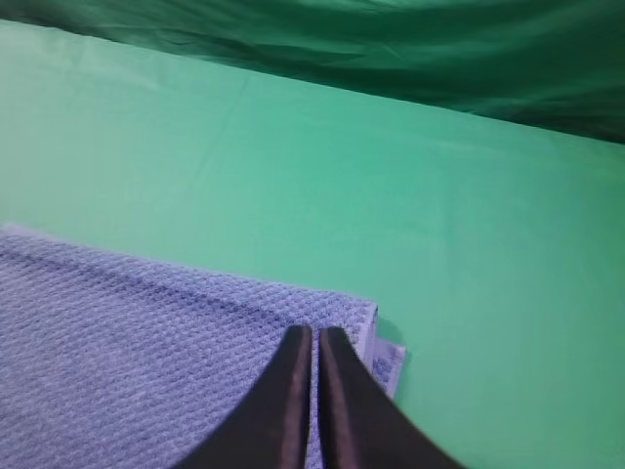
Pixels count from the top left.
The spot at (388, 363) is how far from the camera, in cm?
39.1 centimetres
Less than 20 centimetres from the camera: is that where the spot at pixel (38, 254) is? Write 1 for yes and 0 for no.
0
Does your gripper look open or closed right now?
Nearly or fully closed
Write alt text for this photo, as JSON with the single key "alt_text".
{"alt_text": "Dark gripper fingers over a pale bluish-purple towel lying on a green surface."}
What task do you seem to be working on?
I seem to be folding or handling a towel on a green surface.
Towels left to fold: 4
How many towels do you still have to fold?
4 towels
